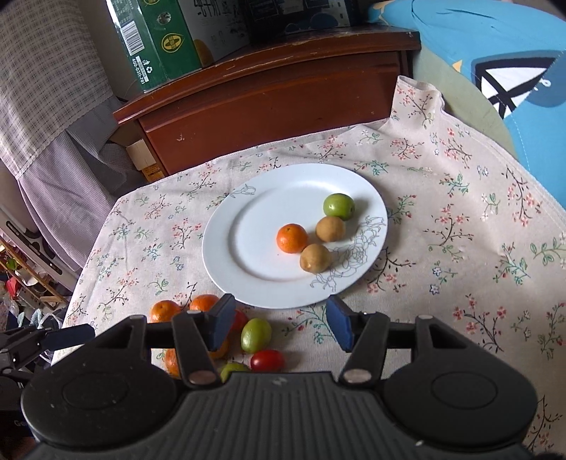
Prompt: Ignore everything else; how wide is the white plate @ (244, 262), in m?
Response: 0.201

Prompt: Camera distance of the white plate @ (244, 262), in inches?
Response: 10.8

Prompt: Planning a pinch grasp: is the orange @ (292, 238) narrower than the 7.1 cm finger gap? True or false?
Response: true

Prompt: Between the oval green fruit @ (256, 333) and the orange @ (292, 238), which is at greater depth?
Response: orange

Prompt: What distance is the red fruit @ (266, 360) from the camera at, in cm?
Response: 18.9

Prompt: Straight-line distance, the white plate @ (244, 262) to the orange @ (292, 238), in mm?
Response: 60

